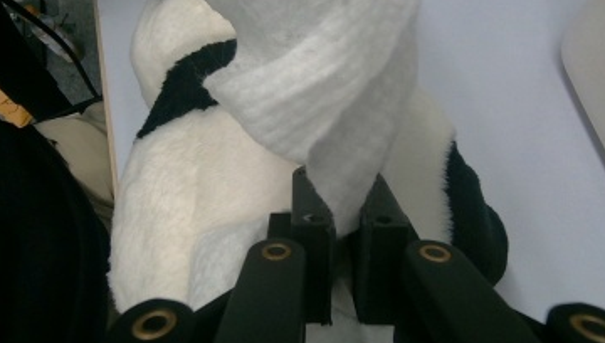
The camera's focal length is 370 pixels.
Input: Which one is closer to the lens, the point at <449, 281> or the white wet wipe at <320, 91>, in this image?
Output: the point at <449, 281>
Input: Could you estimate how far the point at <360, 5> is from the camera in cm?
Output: 8.7 cm
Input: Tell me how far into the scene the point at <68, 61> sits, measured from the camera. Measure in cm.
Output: 113.4 cm
